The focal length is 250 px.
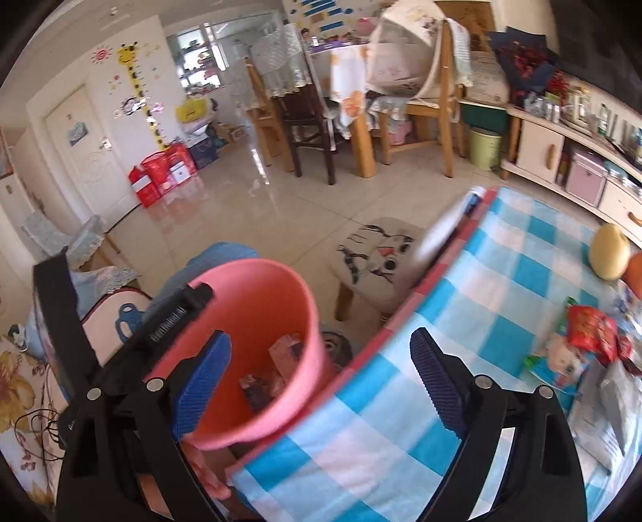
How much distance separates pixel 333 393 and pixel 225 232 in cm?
133.2

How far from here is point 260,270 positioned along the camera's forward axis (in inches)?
11.26

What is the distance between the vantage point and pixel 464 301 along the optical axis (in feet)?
0.780

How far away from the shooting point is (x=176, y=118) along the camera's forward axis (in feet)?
7.317

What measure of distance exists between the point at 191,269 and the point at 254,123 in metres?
1.743

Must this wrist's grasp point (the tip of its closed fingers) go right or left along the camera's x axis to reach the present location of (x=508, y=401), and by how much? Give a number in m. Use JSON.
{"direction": "right", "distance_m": 0.062}

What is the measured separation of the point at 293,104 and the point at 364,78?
0.425m

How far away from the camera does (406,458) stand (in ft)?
0.491

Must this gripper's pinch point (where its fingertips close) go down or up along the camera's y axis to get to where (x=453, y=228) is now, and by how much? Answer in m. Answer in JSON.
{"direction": "up", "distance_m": 0.090}

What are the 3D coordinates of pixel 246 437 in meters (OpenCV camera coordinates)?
(-0.063, 0.143, 0.162)

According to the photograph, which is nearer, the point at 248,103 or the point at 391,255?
the point at 391,255

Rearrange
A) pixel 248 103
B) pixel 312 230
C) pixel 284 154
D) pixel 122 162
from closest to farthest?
pixel 312 230 → pixel 248 103 → pixel 284 154 → pixel 122 162

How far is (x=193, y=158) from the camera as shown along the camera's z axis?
241.4cm

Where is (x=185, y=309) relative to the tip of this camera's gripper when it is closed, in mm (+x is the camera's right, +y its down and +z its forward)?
(-85, -10, 4)

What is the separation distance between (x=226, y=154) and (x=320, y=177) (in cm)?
179.0

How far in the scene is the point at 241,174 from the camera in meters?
1.966

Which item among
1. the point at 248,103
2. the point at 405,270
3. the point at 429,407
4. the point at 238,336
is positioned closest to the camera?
the point at 429,407

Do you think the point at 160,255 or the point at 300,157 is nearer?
the point at 160,255

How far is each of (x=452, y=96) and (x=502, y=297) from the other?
1.448 m

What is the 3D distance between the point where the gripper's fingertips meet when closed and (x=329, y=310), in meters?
0.713

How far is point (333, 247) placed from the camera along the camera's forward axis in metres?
1.042

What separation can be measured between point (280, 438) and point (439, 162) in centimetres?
162.7

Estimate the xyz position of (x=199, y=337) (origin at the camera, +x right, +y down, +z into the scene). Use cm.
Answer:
(-17.2, 10.1, 30.4)

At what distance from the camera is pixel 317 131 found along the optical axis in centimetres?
128.6

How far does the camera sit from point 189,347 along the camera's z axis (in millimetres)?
286

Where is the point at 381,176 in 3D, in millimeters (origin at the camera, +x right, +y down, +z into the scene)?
(344, -523, 1357)

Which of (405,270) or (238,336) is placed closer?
(405,270)
